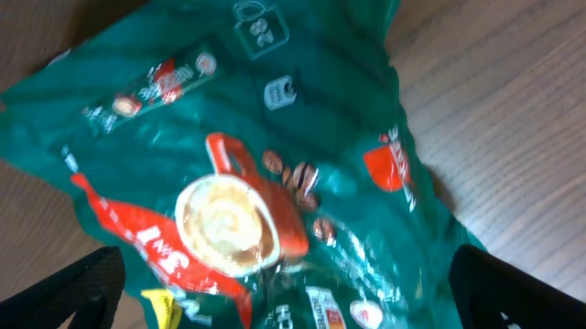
Question: Find the distance between the crumpled bag near (x=239, y=183) and the camera. [centimetres] Return JSON.
Answer: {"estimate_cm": 13.0}

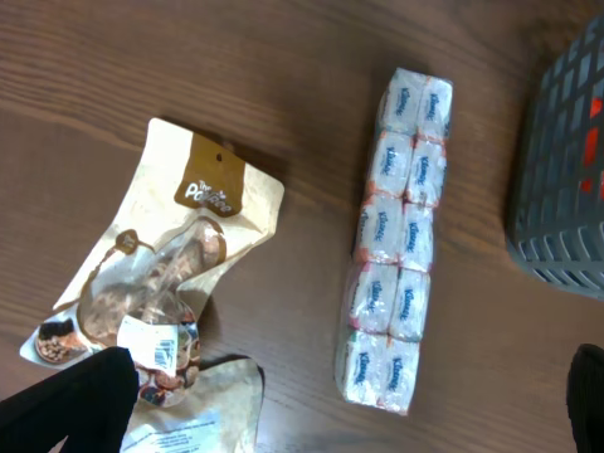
Question: Find the distance between the spot at (x=546, y=287) and the camera. [centimetres] Return JSON.
Answer: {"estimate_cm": 38.3}

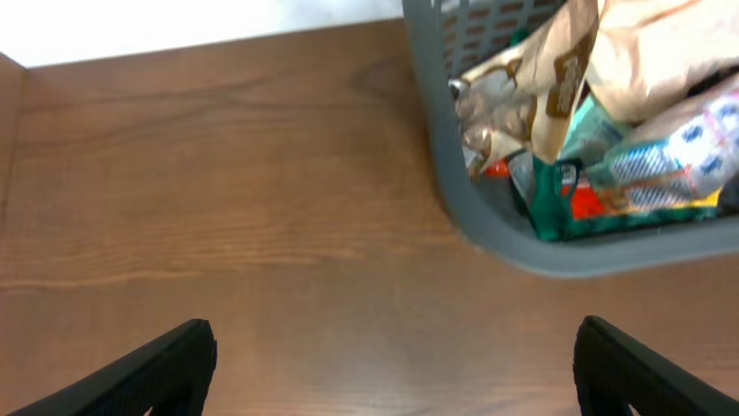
Question: Find the distance between the white wall near (x=173, y=28) and the camera. [centimetres] Return JSON.
Answer: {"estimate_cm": 54.2}

